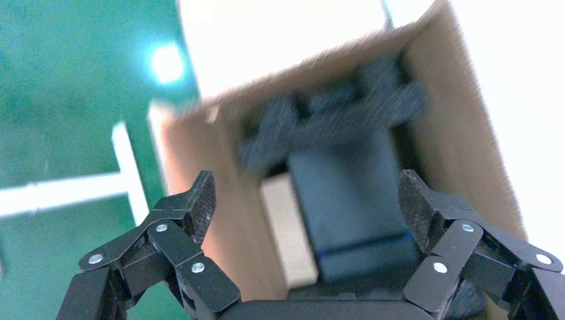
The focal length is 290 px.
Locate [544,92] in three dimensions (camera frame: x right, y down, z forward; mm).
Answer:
(339, -92, 373)

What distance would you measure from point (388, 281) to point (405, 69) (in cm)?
28.4

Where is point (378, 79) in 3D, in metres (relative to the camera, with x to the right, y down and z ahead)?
(0.112, -0.099, 0.341)

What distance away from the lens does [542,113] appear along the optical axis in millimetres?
378

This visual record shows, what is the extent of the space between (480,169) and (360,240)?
24.2 cm

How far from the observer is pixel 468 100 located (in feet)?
0.80

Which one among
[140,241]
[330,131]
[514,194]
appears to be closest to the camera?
[140,241]

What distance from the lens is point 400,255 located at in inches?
17.32

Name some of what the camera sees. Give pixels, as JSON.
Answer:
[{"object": "box", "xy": [460, 154]}]

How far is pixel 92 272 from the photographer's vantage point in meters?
0.09

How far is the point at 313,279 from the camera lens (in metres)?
0.47

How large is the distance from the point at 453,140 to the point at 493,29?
0.660 ft

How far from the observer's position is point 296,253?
18.32 inches

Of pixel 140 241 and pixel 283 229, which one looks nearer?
pixel 140 241

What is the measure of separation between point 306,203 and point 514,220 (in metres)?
0.28

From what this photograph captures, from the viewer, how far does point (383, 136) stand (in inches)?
16.60

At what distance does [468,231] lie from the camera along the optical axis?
0.10m

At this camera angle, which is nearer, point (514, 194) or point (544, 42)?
point (514, 194)
